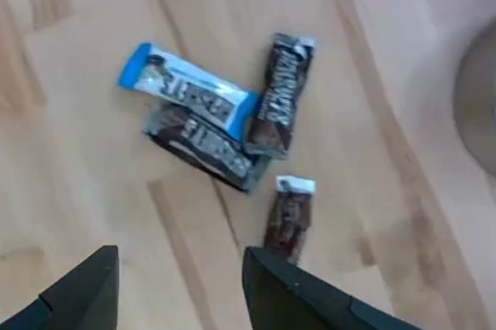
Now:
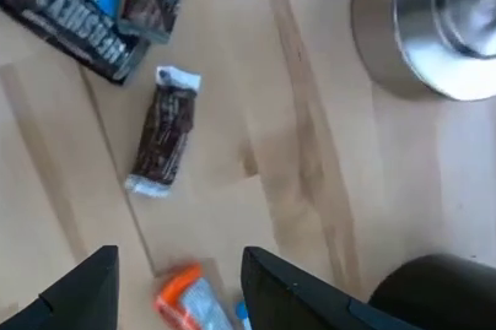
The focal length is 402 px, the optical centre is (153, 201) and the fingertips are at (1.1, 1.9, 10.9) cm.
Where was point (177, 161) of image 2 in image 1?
[298, 255]
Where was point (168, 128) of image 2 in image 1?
[291, 226]
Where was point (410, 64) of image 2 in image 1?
out of view
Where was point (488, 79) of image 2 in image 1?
out of view
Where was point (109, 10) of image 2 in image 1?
[237, 136]
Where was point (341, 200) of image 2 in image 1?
[467, 285]
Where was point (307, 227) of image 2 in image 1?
[432, 313]
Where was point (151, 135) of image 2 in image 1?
[274, 233]
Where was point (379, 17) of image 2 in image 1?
[484, 118]
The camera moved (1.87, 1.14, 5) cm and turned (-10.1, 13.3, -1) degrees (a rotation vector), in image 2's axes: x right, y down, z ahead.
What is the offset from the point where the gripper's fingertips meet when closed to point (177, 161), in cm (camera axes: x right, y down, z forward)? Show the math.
Same point in image 1: (298, 255)
Lens distortion: small
Corrected for the turn = (298, 255) rotated by (10.1, -13.3, 1) degrees = (198, 184)
Parallax in y = 184 - 161 = 23 px
Pixels from centre = 184 - 201 = -17 px
Depth = (focal length * move down - pixels from centre * move ahead) / parallax = (402 * 1.14 - (-17) * 5) / 23 = (458.28 - (-85)) / 23 = 543.28 / 23 = 23.6 cm
Right of the camera = (x - centre x) * depth / focal length = (177 - 153) * 23.6 / 402 = 1.4 cm
Down from the camera = (y - centre y) * depth / focal length = (161 - 201) * 23.6 / 402 = -2.3 cm
From the fingertips = (right, down, depth) - fingertips = (1.4, -2.3, 23.6) - (1.1, 1.9, 10.9) = (0.3, -4.2, 12.7) cm
Would closing now pinch that exact spot? no
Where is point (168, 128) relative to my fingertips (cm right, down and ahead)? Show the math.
Same point in image 1: (291, 226)
Lens distortion: small
Corrected for the turn = (291, 226) rotated by (10.1, -13.3, 1) degrees = (193, 157)
Parallax in y = 157 - 128 = 29 px
Pixels from centre = 157 - 201 = -44 px
Depth = (focal length * move down - pixels from centre * move ahead) / parallax = (402 * 1.14 - (-44) * 5) / 29 = (458.28 - (-220)) / 29 = 678.28 / 29 = 23.4 cm
Right of the camera = (x - centre x) * depth / focal length = (168 - 153) * 23.4 / 402 = 0.9 cm
Down from the camera = (y - centre y) * depth / focal length = (128 - 201) * 23.4 / 402 = -4.2 cm
From the fingertips = (right, down, depth) - fingertips = (0.9, -4.2, 23.4) - (1.1, 1.9, 10.9) = (-0.2, -6.1, 12.5) cm
Would closing now pinch that exact spot? no
